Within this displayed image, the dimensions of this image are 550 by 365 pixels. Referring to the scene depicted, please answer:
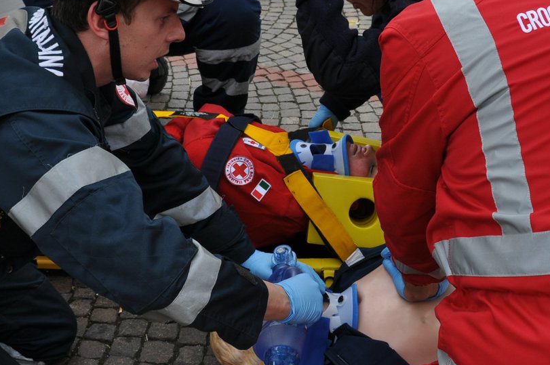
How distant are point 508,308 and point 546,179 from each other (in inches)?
11.8

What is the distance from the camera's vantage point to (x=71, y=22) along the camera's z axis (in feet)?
7.22

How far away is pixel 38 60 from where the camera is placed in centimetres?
210

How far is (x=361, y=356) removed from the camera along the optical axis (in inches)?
100.0

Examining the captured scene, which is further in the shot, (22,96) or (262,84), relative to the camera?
(262,84)

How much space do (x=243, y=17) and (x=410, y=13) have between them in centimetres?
243

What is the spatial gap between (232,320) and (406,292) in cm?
72

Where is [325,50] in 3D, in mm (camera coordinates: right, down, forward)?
(202, -532, 3208)

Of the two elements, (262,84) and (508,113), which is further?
(262,84)

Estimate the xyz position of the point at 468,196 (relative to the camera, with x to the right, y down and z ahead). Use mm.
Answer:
(435, 30, 1797)

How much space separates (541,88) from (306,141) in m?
1.84

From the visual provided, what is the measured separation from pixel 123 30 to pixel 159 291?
2.38 feet

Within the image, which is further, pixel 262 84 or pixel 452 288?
pixel 262 84

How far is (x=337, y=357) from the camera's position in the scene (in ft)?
8.39

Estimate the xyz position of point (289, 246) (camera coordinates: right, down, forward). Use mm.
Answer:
(56, 246, 3126)

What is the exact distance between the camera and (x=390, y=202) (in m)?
2.15

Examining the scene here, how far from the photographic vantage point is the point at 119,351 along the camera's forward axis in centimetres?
298

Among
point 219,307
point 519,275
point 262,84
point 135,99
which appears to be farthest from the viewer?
point 262,84

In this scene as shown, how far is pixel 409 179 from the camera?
2045 mm

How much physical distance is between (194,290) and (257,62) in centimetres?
303

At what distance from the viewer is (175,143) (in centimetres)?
275

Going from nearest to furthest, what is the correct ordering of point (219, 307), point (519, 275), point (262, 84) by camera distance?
1. point (519, 275)
2. point (219, 307)
3. point (262, 84)

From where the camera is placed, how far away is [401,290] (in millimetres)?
2682
